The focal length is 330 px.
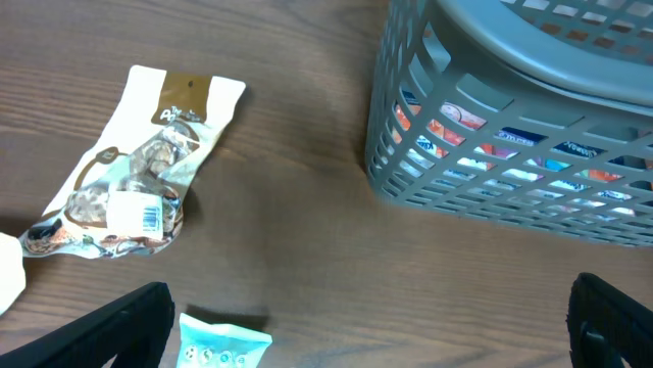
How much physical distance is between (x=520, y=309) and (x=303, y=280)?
24.5 cm

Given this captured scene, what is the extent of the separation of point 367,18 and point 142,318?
0.50 metres

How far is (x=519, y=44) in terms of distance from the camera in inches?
4.57

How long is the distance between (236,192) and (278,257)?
3.30 inches

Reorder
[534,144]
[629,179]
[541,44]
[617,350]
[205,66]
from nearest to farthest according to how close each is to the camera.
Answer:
1. [617,350]
2. [541,44]
3. [534,144]
4. [629,179]
5. [205,66]

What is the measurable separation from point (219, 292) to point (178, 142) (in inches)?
6.07

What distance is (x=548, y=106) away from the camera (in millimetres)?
153

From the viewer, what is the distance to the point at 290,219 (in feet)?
1.18

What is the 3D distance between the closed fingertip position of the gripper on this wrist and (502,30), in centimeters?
11.1

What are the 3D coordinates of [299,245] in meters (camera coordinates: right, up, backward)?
(-0.032, -0.065, -0.352)

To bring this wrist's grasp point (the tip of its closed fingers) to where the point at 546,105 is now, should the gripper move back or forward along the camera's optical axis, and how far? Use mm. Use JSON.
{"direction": "forward", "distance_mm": 57}

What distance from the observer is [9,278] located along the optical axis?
26.6 cm

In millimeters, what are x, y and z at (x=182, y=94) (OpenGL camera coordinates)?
(-167, 102, -374)

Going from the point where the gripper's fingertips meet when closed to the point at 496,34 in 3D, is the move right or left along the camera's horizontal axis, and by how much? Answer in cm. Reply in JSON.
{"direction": "right", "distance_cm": 6.0}

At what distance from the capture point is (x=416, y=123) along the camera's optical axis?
0.708ft

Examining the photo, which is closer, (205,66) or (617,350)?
(617,350)

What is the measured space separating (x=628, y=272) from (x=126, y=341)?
1.770ft

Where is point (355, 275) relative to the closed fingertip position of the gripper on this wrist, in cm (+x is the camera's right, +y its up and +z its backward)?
(2.9, -6.2, -25.6)

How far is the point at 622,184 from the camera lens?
22.1 centimetres

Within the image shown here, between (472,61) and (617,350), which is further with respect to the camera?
(472,61)

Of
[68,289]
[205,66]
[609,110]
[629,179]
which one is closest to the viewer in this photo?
[609,110]

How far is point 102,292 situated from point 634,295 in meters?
0.59

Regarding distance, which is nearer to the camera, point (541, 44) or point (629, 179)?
point (541, 44)

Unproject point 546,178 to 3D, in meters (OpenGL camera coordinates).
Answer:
(0.153, 0.004, -0.231)

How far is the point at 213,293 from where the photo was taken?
1.056 feet

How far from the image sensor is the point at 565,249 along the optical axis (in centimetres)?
40.4

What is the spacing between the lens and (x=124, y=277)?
0.31 metres
